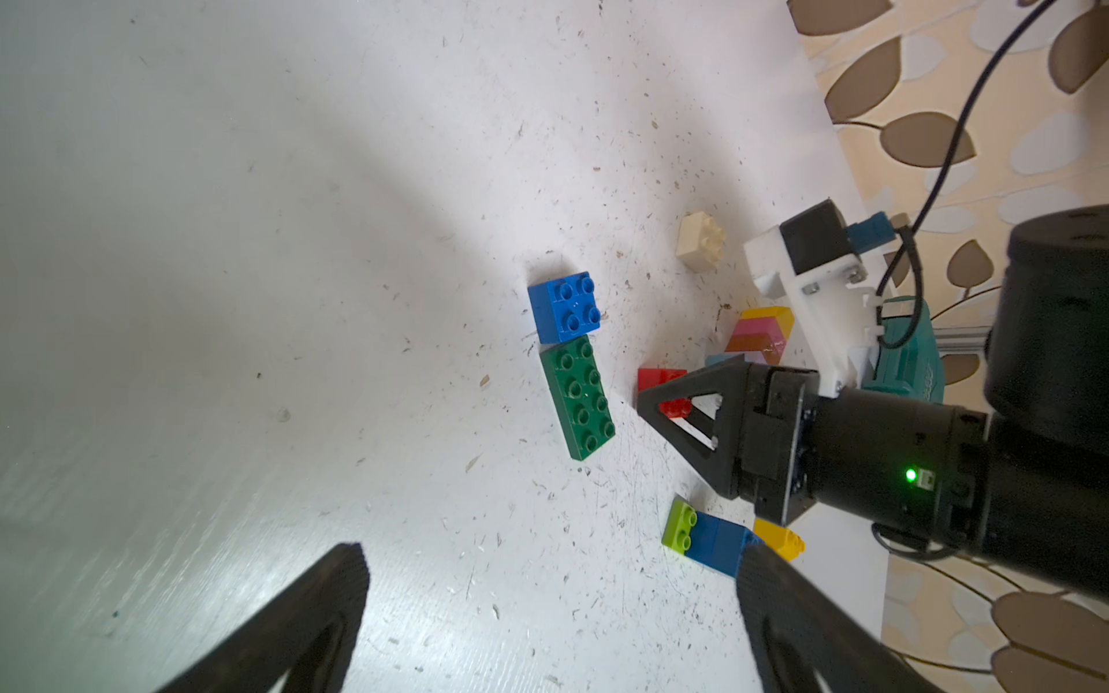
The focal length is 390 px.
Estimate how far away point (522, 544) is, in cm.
20.9
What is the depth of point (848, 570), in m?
0.497
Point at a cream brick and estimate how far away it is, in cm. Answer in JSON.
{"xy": [700, 242], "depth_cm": 29.2}
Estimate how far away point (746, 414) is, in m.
0.199
